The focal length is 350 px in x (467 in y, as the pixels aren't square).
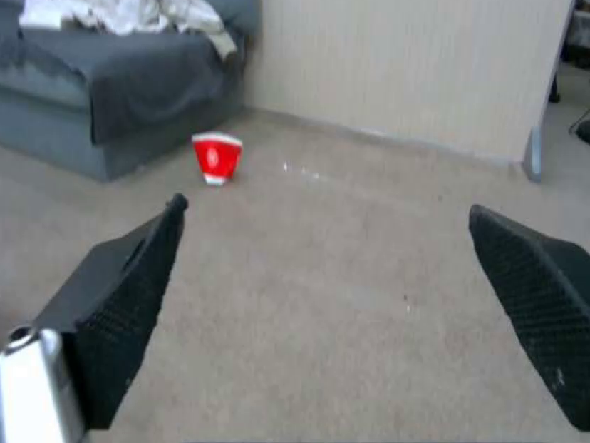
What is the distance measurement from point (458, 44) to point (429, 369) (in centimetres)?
98.4

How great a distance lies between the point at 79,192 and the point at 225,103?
0.65 m

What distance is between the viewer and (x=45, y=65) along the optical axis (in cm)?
94.4

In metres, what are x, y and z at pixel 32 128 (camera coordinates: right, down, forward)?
(-0.825, -0.220, 1.101)

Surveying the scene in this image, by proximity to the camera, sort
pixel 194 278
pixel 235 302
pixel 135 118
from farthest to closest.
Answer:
1. pixel 135 118
2. pixel 194 278
3. pixel 235 302

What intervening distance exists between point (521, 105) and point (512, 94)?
0.04 meters

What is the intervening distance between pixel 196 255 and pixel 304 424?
413 mm

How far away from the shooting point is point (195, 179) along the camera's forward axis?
1071 millimetres

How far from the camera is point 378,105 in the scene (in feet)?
4.54

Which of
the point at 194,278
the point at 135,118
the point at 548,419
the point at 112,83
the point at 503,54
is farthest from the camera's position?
the point at 503,54

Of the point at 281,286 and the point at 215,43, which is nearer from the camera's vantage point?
the point at 281,286

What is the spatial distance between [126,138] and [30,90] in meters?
0.28

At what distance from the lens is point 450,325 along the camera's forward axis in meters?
0.64

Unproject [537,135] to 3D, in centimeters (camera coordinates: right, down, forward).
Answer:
(85.2, -22.7, 119.3)

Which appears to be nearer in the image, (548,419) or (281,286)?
(548,419)

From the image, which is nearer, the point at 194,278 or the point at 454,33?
the point at 194,278

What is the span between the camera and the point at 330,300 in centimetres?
68.6

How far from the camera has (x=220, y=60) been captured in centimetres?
130.1

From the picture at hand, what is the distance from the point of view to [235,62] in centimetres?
140.8

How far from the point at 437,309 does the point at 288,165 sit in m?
0.64

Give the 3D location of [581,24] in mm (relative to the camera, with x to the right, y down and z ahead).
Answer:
(2403, -1241, 2844)

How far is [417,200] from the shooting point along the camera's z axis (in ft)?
3.34

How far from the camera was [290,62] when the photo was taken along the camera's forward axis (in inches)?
57.72
